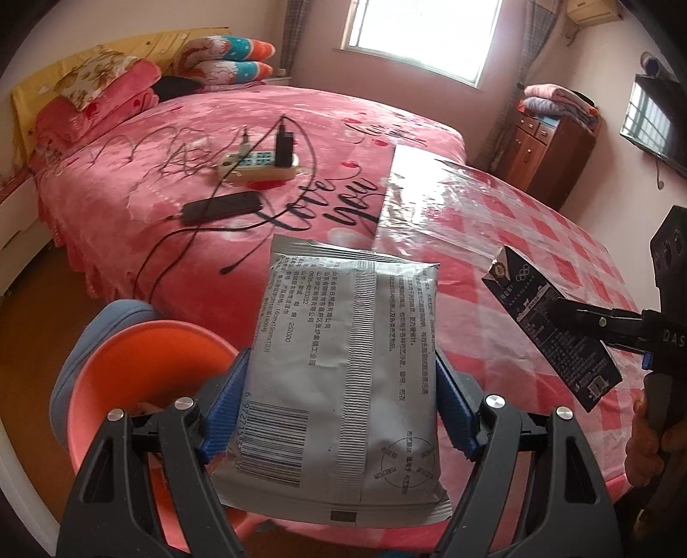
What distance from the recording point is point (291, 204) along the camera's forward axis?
42.8 cm

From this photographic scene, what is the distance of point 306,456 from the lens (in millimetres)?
78

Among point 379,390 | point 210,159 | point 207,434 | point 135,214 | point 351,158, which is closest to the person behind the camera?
point 207,434

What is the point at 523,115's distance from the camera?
1.439 meters

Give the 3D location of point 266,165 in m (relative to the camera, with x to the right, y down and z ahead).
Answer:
(-0.149, -0.234, 0.484)

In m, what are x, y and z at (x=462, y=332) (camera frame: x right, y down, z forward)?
(0.093, 0.040, 0.182)

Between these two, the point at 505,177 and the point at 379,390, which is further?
the point at 505,177

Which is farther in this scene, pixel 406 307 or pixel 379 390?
pixel 406 307

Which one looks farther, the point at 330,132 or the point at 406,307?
the point at 330,132

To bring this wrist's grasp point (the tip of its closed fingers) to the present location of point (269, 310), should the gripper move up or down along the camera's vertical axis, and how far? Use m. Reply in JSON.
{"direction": "up", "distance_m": 0.021}

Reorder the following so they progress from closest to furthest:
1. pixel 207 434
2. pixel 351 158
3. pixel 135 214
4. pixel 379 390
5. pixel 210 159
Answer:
pixel 207 434 < pixel 379 390 < pixel 135 214 < pixel 210 159 < pixel 351 158

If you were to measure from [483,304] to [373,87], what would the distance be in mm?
2708

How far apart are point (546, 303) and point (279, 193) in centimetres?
44.0

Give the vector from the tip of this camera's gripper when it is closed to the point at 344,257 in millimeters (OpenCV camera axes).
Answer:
(3, -47, 8)

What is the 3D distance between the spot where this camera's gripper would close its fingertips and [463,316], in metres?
0.118

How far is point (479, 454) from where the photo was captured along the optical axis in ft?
0.184

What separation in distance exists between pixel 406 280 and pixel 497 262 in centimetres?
8.6

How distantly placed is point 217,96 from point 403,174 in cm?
138.6

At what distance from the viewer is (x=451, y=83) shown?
1.799m

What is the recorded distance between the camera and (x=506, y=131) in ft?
5.804

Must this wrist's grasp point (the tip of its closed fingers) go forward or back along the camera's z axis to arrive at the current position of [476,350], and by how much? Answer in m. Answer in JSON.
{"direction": "forward", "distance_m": 0.042}

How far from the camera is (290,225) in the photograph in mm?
378

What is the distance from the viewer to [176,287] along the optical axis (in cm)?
31.1

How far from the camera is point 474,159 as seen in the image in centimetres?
219.3

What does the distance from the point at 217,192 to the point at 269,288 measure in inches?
15.66

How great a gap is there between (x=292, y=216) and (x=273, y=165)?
0.558 feet

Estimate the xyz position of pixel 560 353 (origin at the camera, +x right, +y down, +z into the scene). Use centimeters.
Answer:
(14.1, 4.7, 11.9)
